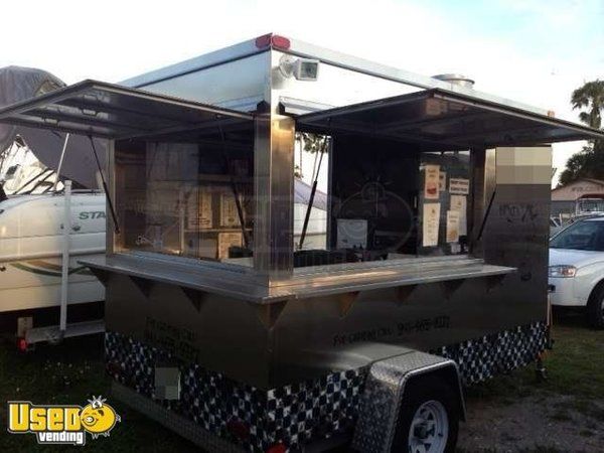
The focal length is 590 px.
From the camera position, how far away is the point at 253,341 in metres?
3.16

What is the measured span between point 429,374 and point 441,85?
209cm

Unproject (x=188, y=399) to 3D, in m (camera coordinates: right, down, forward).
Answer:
(-0.70, 1.07, 3.67)

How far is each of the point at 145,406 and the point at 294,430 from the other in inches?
51.1

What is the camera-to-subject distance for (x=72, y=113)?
144 inches

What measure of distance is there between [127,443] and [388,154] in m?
2.89

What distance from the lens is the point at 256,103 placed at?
3.28 metres

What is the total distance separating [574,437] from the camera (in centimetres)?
443

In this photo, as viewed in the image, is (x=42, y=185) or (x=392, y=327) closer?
(x=392, y=327)

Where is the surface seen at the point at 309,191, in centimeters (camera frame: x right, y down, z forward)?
(5, -23, 389)

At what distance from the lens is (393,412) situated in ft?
10.6

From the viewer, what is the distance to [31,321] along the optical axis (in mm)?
5668

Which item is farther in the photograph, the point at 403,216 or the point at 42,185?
the point at 42,185

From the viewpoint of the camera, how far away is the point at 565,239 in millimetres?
9344

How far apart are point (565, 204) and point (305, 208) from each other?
98.1ft

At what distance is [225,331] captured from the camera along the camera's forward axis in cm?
334

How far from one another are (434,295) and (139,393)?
7.05 feet

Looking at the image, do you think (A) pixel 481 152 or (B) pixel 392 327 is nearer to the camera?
(B) pixel 392 327

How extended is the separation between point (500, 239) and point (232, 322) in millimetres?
2609

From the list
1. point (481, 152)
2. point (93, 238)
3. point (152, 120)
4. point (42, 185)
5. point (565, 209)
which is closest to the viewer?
point (152, 120)

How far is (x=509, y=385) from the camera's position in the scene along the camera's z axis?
5461mm

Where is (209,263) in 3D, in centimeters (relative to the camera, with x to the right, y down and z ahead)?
(-58, 23, 373)

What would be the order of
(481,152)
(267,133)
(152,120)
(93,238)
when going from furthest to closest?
(93,238), (481,152), (152,120), (267,133)
